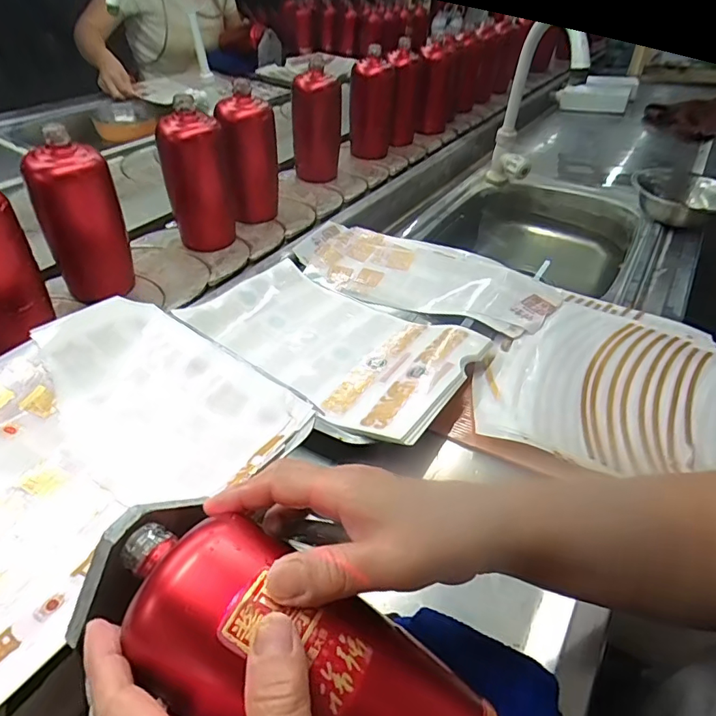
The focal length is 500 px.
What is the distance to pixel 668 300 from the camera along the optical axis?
2.065 ft

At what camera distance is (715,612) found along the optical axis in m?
0.27

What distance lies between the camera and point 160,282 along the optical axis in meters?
0.64

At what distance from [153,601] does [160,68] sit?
201.2cm

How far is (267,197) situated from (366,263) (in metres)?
0.21

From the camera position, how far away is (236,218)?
0.78 meters

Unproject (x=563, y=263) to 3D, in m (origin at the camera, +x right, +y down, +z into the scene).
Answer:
(0.357, -0.165, 0.860)

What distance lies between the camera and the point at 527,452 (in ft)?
1.42

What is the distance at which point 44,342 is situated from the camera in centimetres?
46.2

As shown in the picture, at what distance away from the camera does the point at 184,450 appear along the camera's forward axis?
390 mm

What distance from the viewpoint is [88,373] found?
45.9cm

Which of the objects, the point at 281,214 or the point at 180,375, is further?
the point at 281,214

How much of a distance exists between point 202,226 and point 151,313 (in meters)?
0.23

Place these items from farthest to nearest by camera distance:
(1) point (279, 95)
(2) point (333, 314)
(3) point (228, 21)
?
(3) point (228, 21) → (1) point (279, 95) → (2) point (333, 314)

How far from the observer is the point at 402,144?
1099 mm

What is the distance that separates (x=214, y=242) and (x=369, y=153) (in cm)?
50.1

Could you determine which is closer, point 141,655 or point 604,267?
point 141,655

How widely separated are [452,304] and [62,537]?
452mm

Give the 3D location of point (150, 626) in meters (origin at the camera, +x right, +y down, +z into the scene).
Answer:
(-0.091, 0.118, 0.218)

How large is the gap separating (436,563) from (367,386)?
0.929 ft

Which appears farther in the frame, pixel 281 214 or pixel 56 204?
pixel 281 214

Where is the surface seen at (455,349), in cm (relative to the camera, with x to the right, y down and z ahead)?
(10.1, -0.9, 51.3)

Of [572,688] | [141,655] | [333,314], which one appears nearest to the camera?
[141,655]
